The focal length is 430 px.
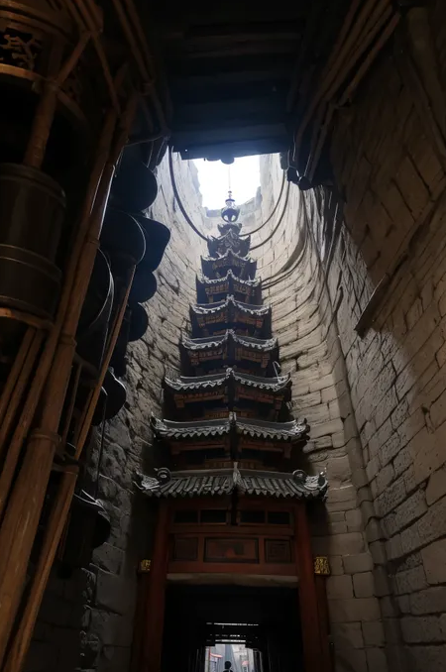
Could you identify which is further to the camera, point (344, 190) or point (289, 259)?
point (289, 259)

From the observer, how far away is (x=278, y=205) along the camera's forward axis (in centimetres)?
1162

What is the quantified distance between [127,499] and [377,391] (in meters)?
3.40

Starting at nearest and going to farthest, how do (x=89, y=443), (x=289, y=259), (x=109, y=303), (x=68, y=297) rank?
(x=68, y=297)
(x=109, y=303)
(x=89, y=443)
(x=289, y=259)

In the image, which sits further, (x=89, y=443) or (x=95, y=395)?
(x=89, y=443)

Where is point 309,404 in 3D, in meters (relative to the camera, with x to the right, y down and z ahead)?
(1.42, 1.13, 7.08)

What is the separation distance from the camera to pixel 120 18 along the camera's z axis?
3.96 meters

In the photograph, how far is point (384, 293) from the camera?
4.13 metres

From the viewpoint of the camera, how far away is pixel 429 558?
135 inches

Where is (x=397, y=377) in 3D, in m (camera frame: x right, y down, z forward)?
(1.65, 0.39, 4.07)

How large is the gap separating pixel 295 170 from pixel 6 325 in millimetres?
4561

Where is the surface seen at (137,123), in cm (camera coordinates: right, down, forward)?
(-98, -244, 496)

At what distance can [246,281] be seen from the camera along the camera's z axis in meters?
9.93

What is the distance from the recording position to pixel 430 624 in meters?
3.47

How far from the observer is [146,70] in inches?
175

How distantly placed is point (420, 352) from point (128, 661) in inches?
179

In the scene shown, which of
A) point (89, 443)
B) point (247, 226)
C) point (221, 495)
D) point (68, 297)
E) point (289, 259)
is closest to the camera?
point (68, 297)

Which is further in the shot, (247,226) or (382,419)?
(247,226)

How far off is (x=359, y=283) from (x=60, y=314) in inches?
135

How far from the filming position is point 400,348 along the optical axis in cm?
395

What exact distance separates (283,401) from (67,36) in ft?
18.8

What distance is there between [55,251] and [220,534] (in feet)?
13.7

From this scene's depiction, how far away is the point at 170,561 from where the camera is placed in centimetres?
546
